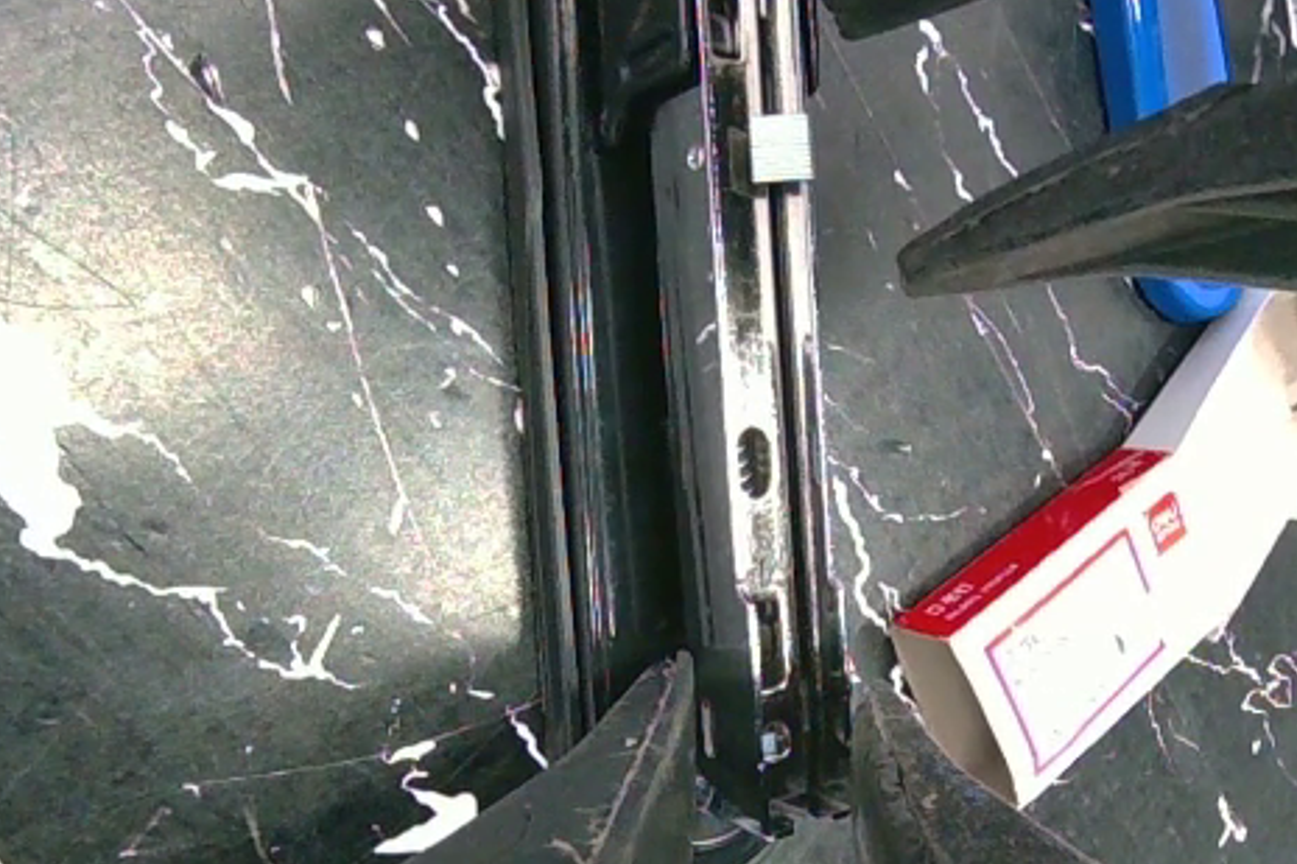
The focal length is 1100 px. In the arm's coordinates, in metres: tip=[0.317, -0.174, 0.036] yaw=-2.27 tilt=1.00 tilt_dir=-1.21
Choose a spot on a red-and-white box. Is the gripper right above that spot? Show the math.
Red-and-white box: pixel (1032, 652)
Where the gripper would land: (771, 702)
Offset right in the image ≈ 0.058 m
Offset up in the image ≈ 0.001 m
Image right, in the arm's axes = (cos(yaw), sin(yaw)) = (cos(-2.27), sin(-2.27)) = (-0.644, -0.765)
Image up, in the arm's axes = (-sin(yaw), cos(yaw)) = (0.765, -0.644)
Move = offset right · image right + offset up · image up = 0.058 · (-0.644, -0.765) + 0.001 · (0.765, -0.644) = (-0.037, -0.045) m
Target = tip + move = (0.317, -0.174) + (-0.037, -0.045) = (0.280, -0.219) m
Length of the move = √((-0.037)² + (-0.045)²) = 0.058 m
Lined up (within 0.02 m)? 0.058 ≥ 0.02, so no
